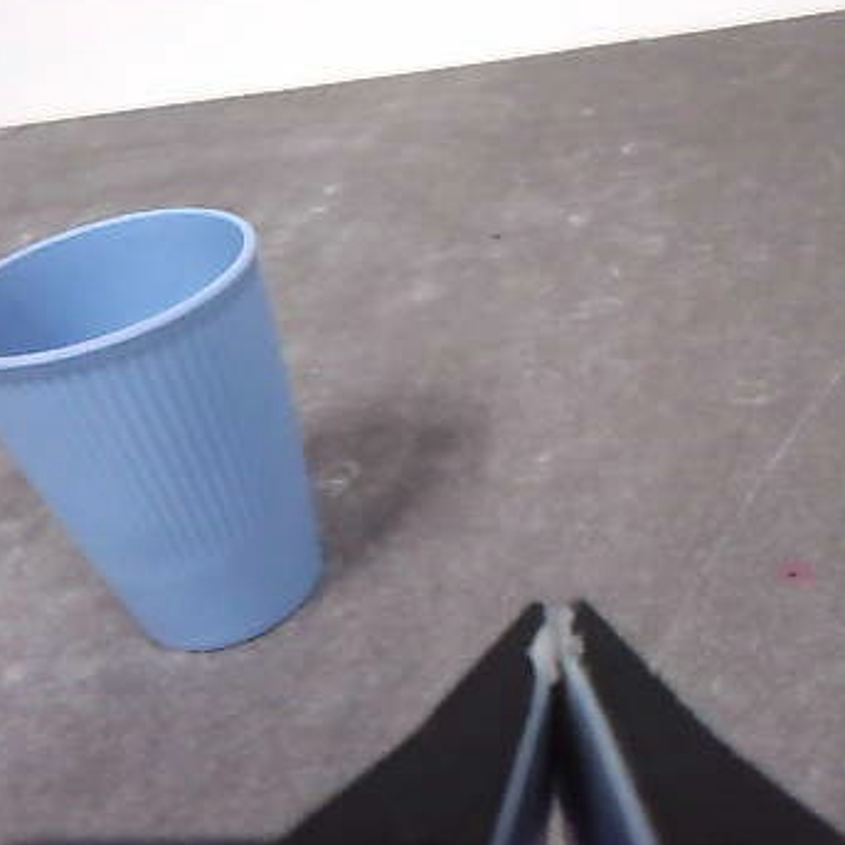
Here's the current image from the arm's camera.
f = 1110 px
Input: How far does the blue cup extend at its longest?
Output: about 121 millimeters
